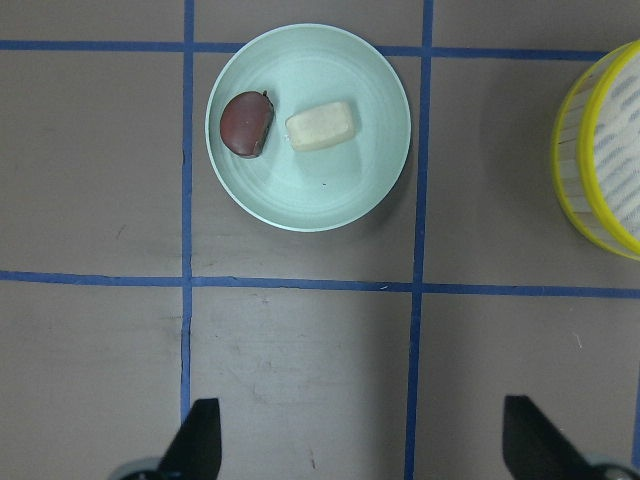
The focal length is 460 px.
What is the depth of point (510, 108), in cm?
47.0
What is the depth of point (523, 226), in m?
0.477
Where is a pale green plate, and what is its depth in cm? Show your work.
Pixel: (307, 65)
Opposite edges: (308, 24), (308, 230)
Apparent size = 230 - 24 = 206 px
Actual size ≈ 19.9 cm
Distance from the camera = focal length * actual size / apparent size = 460 * 19.9 / 206 = 44.4 cm
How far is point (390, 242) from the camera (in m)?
0.481
